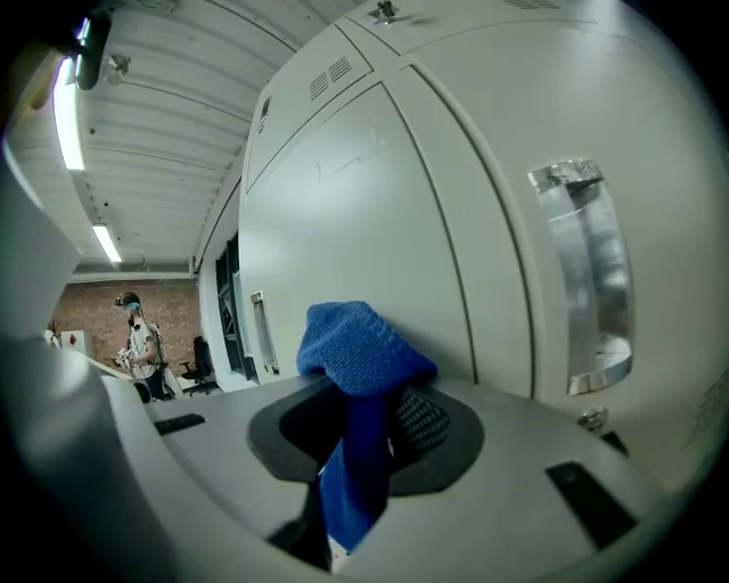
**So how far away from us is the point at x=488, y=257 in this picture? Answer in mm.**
Its depth is about 75 millimetres.

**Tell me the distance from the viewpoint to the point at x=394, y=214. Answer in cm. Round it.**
10 centimetres, roughly.

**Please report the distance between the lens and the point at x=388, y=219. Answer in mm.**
Somewhere near 104 millimetres.

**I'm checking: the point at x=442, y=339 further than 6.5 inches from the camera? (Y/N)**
N

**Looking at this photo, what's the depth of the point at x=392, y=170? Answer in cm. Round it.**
Approximately 10 centimetres.

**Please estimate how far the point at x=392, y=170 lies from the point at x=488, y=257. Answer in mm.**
It's about 80 millimetres.

